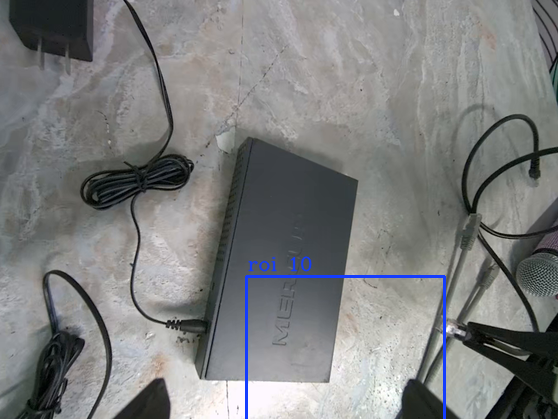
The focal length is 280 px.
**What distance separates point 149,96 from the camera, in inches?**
8.2 in.

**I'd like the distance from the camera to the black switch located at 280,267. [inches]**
8.2 in.

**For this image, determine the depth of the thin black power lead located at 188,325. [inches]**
7.4 in.

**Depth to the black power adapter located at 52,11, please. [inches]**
6.6 in.

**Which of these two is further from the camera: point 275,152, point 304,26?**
Point 304,26.

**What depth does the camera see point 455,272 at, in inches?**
12.9 in.

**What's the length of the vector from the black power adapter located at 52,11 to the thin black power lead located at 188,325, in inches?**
7.4 in.

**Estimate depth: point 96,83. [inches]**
7.7 in.

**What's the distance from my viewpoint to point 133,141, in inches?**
7.9 in.

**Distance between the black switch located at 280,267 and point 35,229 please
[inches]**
6.1 in.

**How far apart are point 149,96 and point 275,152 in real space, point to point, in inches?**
3.7 in.

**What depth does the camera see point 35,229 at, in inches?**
6.8 in.

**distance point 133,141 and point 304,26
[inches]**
7.2 in.

